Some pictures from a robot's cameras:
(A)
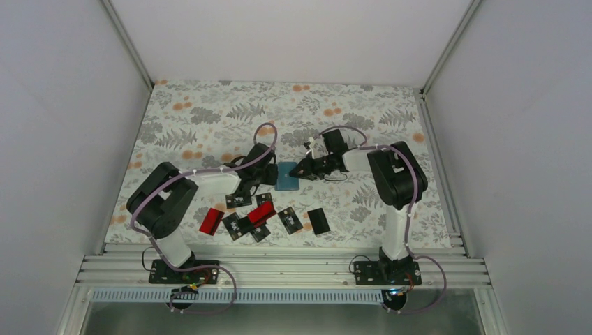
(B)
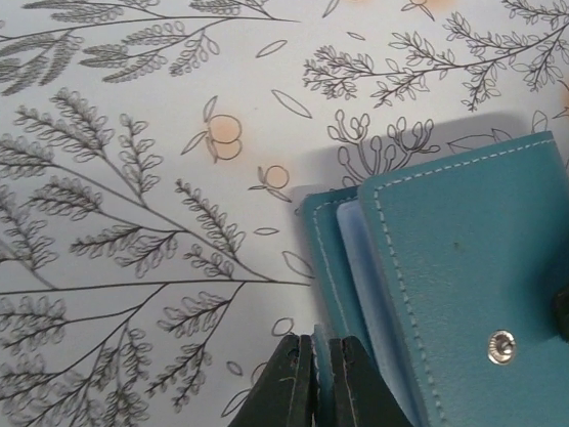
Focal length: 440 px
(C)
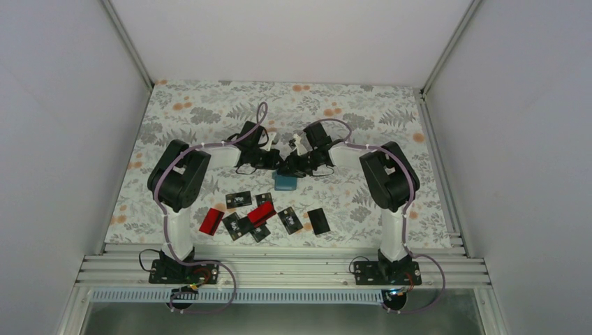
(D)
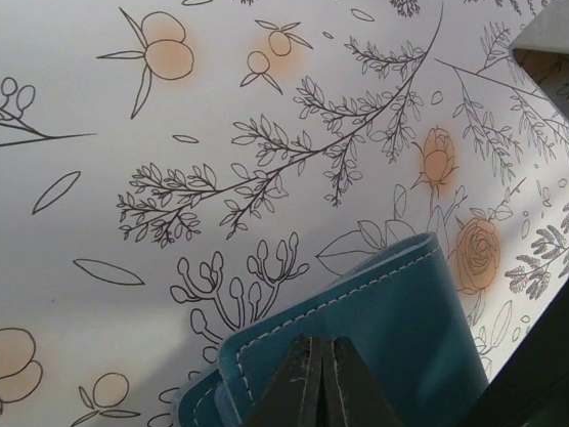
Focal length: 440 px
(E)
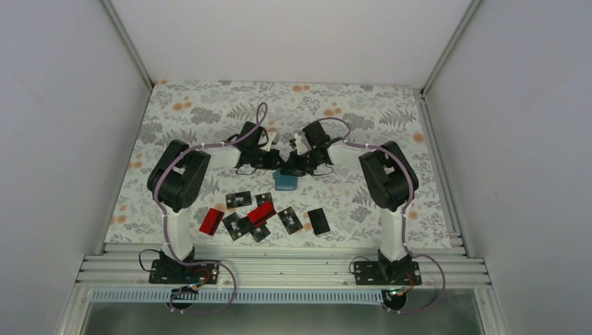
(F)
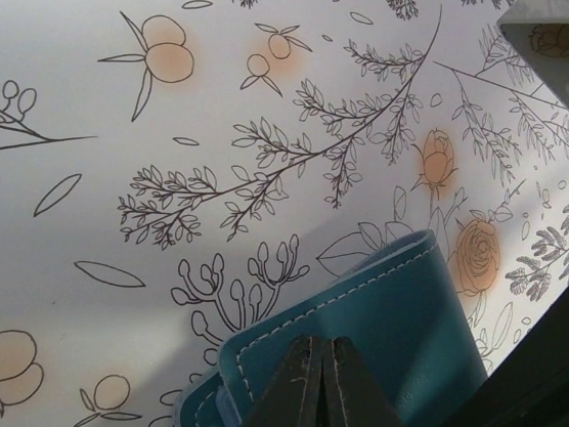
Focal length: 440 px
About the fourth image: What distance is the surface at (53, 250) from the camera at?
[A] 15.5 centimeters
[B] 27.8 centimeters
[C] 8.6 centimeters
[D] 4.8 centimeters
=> C
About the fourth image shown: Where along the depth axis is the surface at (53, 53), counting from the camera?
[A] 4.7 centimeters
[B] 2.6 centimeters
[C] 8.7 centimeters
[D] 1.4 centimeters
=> C
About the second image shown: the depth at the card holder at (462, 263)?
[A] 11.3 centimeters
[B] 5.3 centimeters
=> A
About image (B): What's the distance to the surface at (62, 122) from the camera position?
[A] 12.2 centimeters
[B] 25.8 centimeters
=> A
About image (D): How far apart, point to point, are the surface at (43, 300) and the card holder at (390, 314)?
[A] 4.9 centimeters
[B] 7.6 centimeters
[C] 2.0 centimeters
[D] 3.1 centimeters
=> B
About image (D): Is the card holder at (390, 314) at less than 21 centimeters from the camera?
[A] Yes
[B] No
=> A
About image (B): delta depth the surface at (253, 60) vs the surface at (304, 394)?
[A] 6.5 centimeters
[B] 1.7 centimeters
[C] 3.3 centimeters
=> A
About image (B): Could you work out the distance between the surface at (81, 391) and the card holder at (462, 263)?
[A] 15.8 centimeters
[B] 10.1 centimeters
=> B
